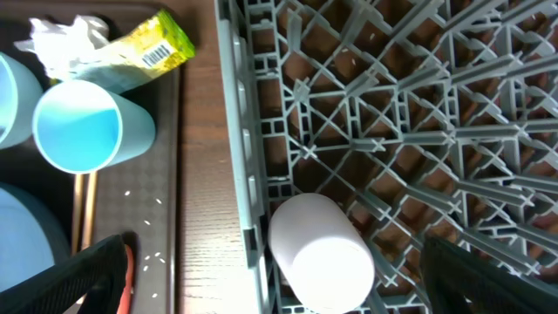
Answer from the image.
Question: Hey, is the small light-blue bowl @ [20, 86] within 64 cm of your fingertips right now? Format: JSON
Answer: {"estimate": true}

